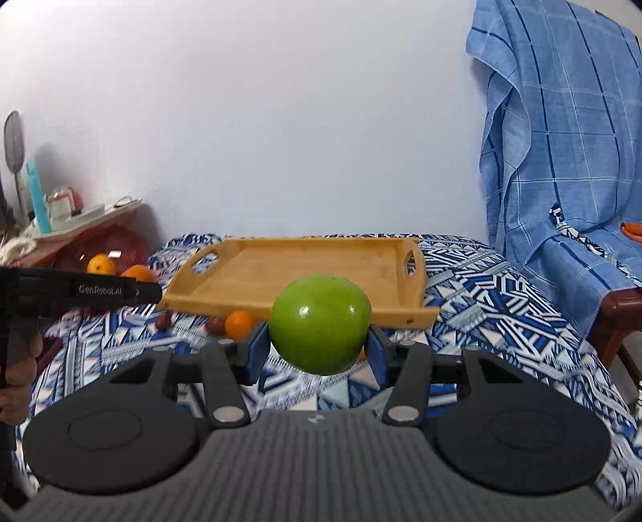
left or right: which way does the green fruit located at (319, 319) go to reach the patterned cloth located at (491, 308)?
Answer: right
The wooden tray located at (250, 272) is the target. Does the small orange located at (239, 323) need to go farther from the camera or closer to it to reach it? Answer with one word.
Answer: farther
Moving the wooden tray located at (250, 272) toward the patterned cloth located at (491, 308): is that a move to the left or to the right in this view?
Answer: right
Seen from the camera, does the small orange located at (239, 323) have to move closer or farther to get over to the green fruit located at (319, 319)?
Answer: closer
which way does the patterned cloth located at (491, 308) need to move to get to the small orange located at (239, 323)? left or right?
Answer: left
